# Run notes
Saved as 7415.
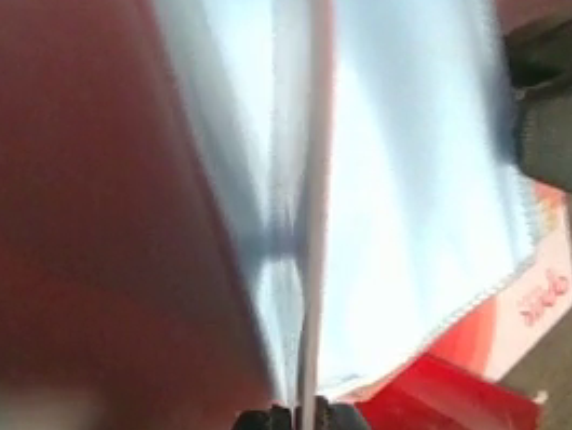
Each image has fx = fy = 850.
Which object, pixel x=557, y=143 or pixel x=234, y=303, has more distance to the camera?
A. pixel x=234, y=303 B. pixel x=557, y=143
B
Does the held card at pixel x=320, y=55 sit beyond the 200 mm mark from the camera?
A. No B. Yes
A
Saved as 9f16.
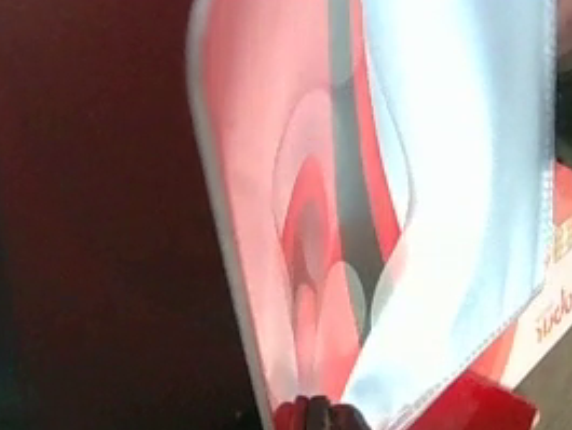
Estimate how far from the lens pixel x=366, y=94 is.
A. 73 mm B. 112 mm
B
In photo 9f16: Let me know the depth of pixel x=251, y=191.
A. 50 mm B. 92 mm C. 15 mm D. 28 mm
B
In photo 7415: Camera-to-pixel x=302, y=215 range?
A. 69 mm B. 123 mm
B
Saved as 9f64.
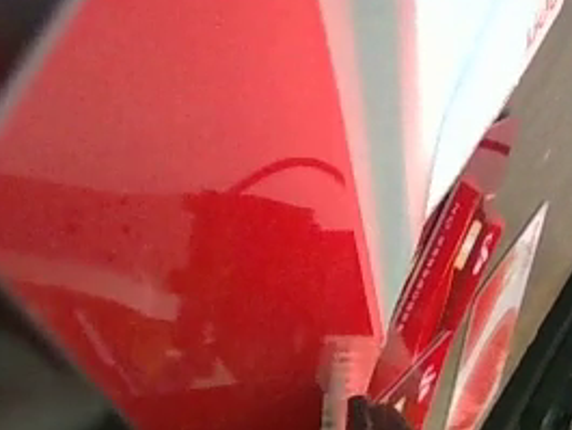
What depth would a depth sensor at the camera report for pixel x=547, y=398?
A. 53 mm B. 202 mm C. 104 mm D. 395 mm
D
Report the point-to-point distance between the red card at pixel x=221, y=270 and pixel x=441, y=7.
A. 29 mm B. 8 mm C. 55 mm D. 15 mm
C
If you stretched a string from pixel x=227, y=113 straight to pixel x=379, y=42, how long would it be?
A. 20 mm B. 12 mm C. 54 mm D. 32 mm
D
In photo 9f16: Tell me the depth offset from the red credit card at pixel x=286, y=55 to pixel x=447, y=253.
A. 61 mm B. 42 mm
B
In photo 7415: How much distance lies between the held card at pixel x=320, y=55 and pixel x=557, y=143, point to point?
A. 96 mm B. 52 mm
B
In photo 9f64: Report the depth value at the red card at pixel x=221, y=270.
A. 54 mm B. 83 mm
B
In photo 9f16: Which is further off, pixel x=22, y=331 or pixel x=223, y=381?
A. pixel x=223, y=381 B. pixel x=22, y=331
A
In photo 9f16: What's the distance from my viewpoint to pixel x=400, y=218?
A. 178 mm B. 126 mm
B
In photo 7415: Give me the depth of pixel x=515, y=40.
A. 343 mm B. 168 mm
B
